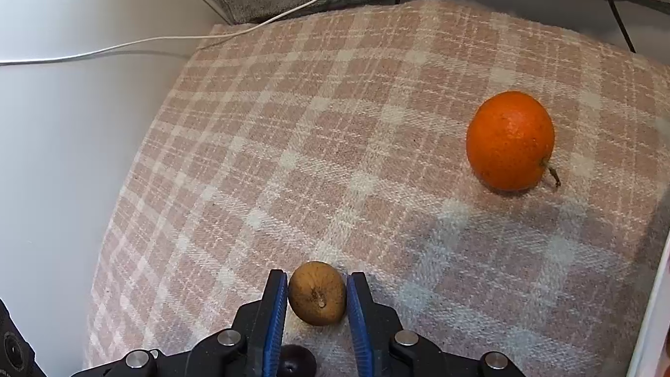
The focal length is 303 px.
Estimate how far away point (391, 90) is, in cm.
14.9
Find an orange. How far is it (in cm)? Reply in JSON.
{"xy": [510, 141], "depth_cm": 8.4}
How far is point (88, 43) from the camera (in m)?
0.20
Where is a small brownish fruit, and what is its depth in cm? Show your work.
Pixel: (317, 294)
Edge pixels: (317, 260), (317, 326)
Size in the image = 326 - 260 = 66 px
Physical size ≈ 2.8 cm
Depth = focal length · physical size / size in the image = 303 · 2.8 / 66 = 12.9 cm
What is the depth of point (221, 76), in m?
0.25
